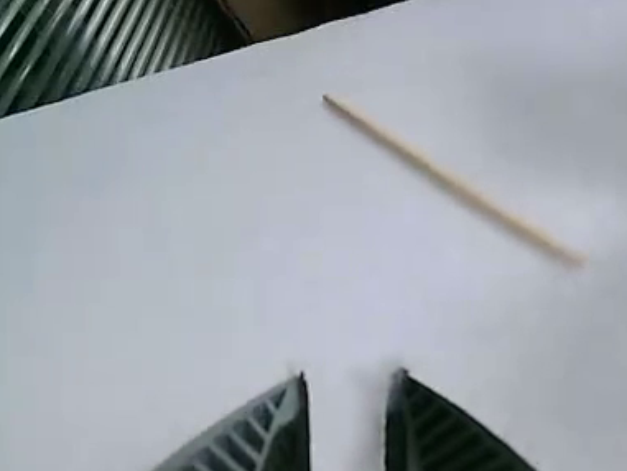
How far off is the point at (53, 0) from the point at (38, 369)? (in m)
0.688 metres
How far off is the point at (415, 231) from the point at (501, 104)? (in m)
0.079 metres
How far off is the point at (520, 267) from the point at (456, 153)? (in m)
0.077 metres
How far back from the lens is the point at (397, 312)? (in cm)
About 30.3 centimetres.
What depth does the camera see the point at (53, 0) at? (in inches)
Looks like 37.2 inches.
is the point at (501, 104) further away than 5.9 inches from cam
Yes.
